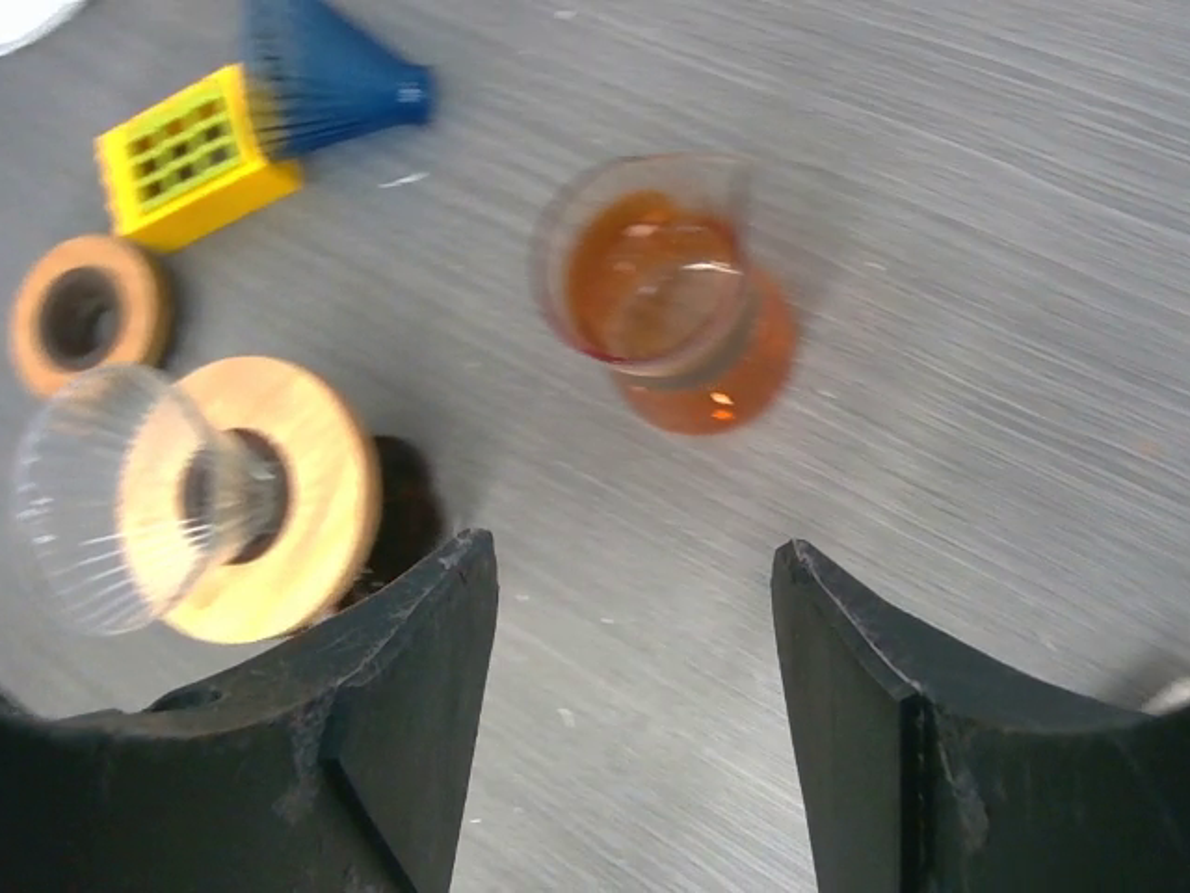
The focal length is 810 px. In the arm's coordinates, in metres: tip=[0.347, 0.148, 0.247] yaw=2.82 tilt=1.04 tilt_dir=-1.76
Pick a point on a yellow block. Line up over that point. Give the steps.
Yellow block: pixel (190, 177)
Where the gripper would land: (751, 569)
Offset right in the picture ≈ -0.298 m
Offset up in the picture ≈ 0.214 m
Picture right, in the arm's axes = (cos(yaw), sin(yaw)) = (cos(2.82), sin(2.82)) = (-0.949, 0.316)
Picture up, in the arm's axes = (-sin(yaw), cos(yaw)) = (-0.316, -0.949)
Move = offset right × picture right + offset up × picture up = -0.298 × (-0.949, 0.316) + 0.214 × (-0.316, -0.949) = (0.215, -0.297) m
Target = tip + move = (0.347, 0.148) + (0.215, -0.297) = (0.562, -0.149) m
Distance to move = √(0.215² + (-0.297)²) = 0.367 m
Lined up to begin with (within 0.02 m)? 0.367 ≥ 0.02, so no
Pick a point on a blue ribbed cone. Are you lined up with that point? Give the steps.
Blue ribbed cone: pixel (331, 88)
Where the gripper would land: (751, 569)
Offset right in the picture ≈ -0.197 m
Offset up in the picture ≈ 0.238 m
Picture right, in the arm's axes = (cos(yaw), sin(yaw)) = (cos(2.82), sin(2.82)) = (-0.949, 0.316)
Picture up, in the arm's axes = (-sin(yaw), cos(yaw)) = (-0.316, -0.949)
Move = offset right × picture right + offset up × picture up = -0.197 × (-0.949, 0.316) + 0.238 × (-0.316, -0.949) = (0.112, -0.288) m
Target = tip + move = (0.347, 0.148) + (0.112, -0.288) = (0.459, -0.140) m
Distance to move = √(0.112² + (-0.288)²) = 0.309 m
Lined up (within 0.02 m)? 0.309 ≥ 0.02, so no
